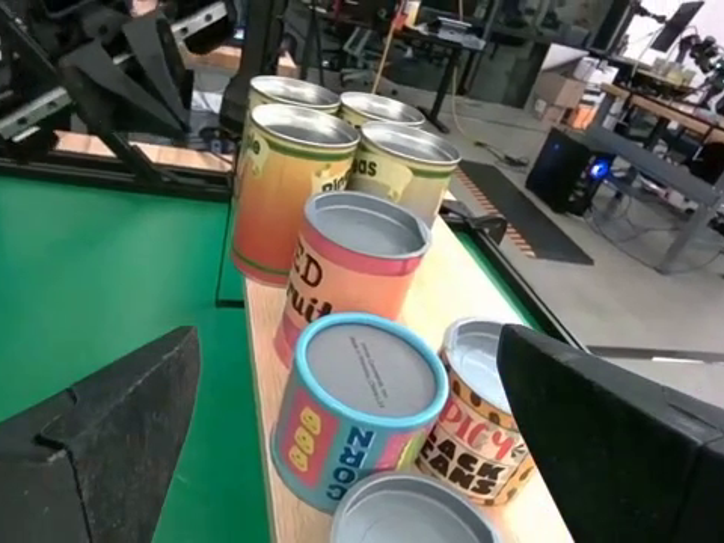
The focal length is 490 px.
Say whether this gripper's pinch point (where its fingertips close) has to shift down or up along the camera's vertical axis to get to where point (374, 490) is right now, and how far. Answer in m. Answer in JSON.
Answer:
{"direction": "down", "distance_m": 0.062}

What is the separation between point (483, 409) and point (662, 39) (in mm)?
4400

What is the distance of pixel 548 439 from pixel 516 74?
5663 mm

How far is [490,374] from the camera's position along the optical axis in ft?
0.706

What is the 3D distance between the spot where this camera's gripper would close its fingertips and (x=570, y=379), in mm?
42

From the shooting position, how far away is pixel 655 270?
3.117 metres

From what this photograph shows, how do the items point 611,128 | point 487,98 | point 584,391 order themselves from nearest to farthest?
point 584,391
point 611,128
point 487,98

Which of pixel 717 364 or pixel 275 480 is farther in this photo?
pixel 717 364

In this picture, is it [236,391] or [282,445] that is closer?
[282,445]

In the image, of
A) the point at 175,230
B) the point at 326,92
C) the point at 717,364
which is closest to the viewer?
the point at 326,92

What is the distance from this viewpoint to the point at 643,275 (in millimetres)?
3008

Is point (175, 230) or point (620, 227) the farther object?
point (620, 227)

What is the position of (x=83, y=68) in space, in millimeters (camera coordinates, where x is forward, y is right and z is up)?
(271, -163, 119)

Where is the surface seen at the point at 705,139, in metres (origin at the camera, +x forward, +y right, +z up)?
(2.931, 1.927, 0.746)

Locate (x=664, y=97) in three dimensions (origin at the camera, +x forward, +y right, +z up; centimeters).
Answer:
(352.8, 205.9, 119.4)

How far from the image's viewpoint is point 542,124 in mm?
5260

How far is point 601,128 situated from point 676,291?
1400 mm

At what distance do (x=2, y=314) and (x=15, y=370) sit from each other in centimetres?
7.5

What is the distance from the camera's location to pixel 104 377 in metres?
0.074

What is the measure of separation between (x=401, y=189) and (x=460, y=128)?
15.436ft

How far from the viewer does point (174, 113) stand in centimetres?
27.6

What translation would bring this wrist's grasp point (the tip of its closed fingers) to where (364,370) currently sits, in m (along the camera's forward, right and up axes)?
(0.083, 0.000, -0.021)

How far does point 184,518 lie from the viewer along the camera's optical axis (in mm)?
318

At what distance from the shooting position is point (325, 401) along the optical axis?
0.173 meters

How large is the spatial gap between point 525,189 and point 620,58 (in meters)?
1.273

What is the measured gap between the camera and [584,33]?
4837mm

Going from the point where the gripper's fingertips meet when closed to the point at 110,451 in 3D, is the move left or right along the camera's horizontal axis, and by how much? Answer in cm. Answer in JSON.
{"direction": "left", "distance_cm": 3.5}
